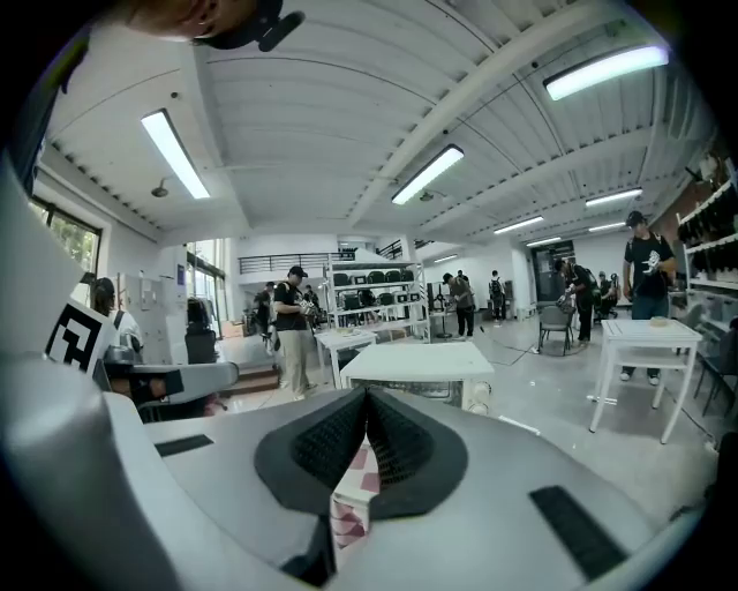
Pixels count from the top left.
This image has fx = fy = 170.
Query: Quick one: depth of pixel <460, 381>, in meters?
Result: Around 0.389 meters
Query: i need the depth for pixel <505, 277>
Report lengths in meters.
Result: Around 4.507 meters
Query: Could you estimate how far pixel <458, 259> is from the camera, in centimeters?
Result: Around 485.3 centimeters
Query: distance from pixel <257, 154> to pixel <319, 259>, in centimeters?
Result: Around 319.7 centimeters
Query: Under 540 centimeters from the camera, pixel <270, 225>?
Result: Yes
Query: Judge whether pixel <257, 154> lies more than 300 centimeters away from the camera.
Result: No
